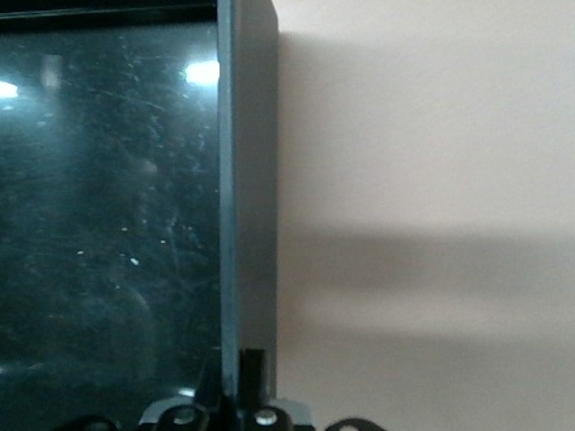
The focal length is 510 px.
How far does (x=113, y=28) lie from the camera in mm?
228

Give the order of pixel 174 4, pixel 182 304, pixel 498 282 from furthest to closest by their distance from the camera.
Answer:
pixel 498 282 > pixel 182 304 > pixel 174 4

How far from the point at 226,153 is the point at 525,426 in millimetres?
242

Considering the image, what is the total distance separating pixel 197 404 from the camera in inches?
4.90

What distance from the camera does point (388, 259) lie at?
0.267 metres

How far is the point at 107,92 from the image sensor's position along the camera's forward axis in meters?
0.233

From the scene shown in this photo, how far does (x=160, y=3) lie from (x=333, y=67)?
0.297 ft

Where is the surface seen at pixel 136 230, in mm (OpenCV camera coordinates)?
(-72, 7, 240)

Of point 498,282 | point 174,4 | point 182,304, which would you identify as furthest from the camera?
point 498,282

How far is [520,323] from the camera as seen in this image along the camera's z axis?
0.267 metres

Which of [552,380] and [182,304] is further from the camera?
[552,380]

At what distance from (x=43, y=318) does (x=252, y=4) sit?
19.3cm

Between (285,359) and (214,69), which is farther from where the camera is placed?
(285,359)

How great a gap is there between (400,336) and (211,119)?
150 millimetres

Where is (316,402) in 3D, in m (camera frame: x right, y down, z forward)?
(0.016, 0.102, 0.278)

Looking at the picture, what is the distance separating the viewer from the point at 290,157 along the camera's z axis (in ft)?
0.862

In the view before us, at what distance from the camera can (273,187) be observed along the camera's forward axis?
0.199m

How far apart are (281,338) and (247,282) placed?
0.136m

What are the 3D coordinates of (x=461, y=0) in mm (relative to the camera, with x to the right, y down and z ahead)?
(87, -107, 250)

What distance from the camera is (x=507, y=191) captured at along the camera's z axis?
259mm

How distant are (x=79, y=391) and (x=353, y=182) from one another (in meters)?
0.176

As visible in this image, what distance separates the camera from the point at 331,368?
0.905 feet
